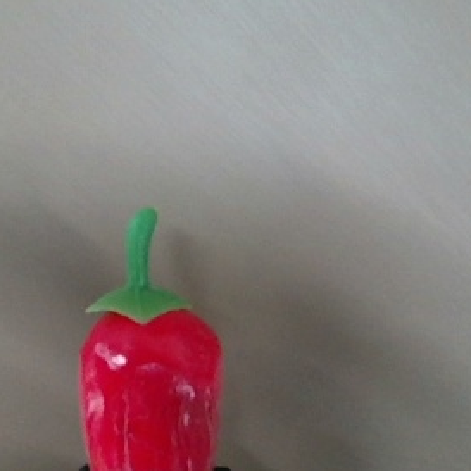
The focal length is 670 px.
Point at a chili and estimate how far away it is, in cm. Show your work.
Pixel: (152, 402)
Endpoints: (83, 435), (216, 435)
Size in pixels = 216 - 83 = 133 px
Real size ≈ 2.7 cm
Distance from the camera = focal length * real size / size in pixels = 670 * 2.7 / 133 = 13.6 cm
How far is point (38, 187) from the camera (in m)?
0.176
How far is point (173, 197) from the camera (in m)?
0.174
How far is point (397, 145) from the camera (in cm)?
16.7
